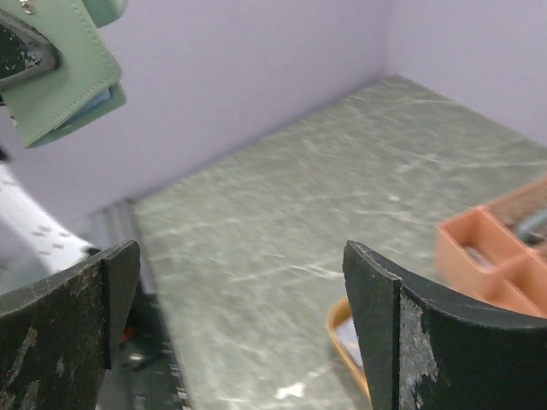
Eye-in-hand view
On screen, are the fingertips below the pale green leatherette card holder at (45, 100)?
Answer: yes
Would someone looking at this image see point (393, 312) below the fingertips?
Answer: yes
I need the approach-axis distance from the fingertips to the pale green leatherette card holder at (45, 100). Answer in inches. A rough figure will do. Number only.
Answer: 3
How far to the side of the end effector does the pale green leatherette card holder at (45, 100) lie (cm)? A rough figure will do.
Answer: left 10
